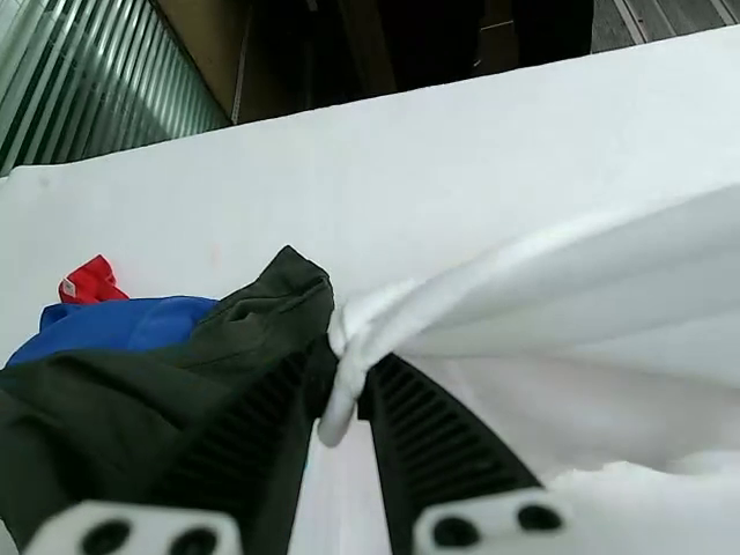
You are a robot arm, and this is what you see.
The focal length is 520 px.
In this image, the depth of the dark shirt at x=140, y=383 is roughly 0.291 metres.
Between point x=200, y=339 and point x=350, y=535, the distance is 0.166 metres.
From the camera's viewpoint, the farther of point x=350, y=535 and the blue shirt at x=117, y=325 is the blue shirt at x=117, y=325.
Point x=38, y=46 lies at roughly 0.778 metres from the camera.
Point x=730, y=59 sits 0.472 metres from the camera.
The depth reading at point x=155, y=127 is 1.038 metres.
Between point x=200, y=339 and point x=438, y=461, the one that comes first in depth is point x=438, y=461.
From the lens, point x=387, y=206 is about 0.467 metres away.
